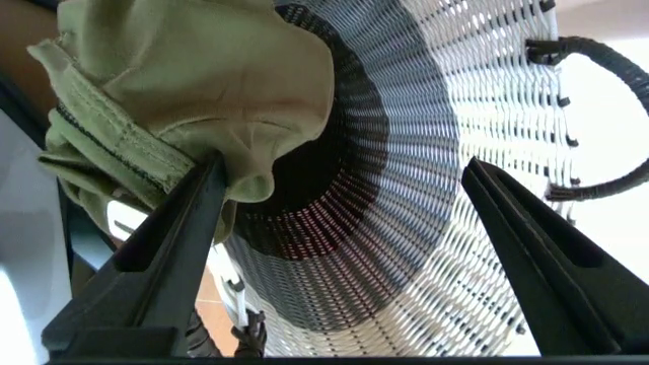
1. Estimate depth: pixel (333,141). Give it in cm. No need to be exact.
60 cm
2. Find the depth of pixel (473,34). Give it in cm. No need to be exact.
32 cm
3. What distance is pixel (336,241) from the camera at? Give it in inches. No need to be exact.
23 in
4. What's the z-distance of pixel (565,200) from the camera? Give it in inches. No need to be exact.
12 in
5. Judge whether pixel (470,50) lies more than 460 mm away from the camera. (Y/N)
N
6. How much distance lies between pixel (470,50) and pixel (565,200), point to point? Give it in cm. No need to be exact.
17 cm
